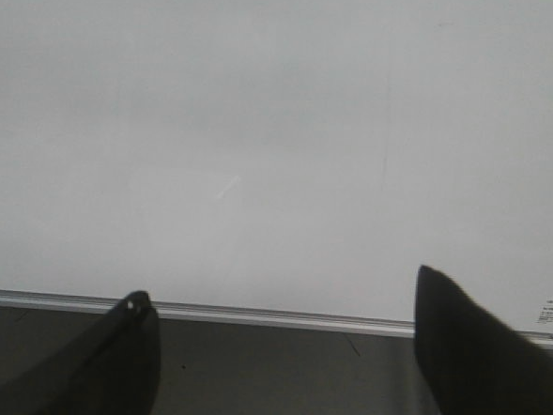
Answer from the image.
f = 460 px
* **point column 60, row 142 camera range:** 32 centimetres
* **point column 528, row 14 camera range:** 27 centimetres
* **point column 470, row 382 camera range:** 9 centimetres
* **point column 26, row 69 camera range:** 30 centimetres
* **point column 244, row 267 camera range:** 38 centimetres
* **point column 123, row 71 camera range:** 29 centimetres
